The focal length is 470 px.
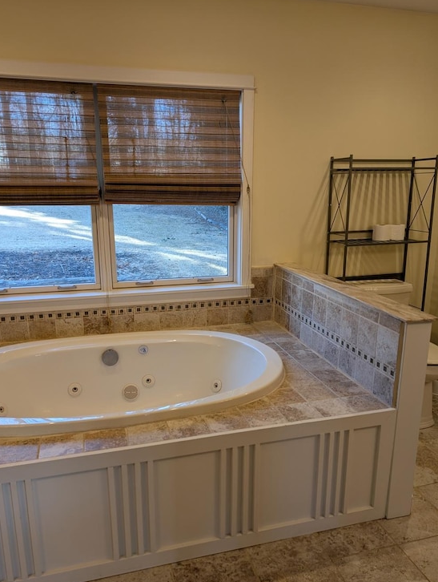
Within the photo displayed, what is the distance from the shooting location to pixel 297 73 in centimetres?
291

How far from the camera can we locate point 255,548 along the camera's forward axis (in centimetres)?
195

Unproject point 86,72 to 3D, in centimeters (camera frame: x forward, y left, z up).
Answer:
(257, 71, 118)

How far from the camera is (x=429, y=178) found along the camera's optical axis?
332 cm

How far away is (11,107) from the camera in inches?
100

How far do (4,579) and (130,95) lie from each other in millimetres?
2398

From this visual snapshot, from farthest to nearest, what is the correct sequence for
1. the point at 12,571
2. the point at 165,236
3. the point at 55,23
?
the point at 165,236
the point at 55,23
the point at 12,571

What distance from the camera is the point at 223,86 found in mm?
2779

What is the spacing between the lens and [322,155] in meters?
3.06

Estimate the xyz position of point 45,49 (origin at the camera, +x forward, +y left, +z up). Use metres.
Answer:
(2.52, 0.92, 1.27)

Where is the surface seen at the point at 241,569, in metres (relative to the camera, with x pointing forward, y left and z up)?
(1.84, -0.09, -1.11)

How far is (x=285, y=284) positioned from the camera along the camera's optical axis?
9.96 ft

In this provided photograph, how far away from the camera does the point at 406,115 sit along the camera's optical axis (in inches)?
125

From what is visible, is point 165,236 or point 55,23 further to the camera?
point 165,236

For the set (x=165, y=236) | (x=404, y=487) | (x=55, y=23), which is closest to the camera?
(x=404, y=487)

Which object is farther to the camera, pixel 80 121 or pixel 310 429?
pixel 80 121

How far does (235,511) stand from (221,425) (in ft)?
1.20

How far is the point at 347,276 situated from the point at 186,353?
1280mm

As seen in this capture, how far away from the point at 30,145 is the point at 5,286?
831mm

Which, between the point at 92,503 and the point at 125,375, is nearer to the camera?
the point at 92,503

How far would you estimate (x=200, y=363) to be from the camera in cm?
285

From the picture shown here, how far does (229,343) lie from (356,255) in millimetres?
1173

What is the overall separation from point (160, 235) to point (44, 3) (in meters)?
1.35
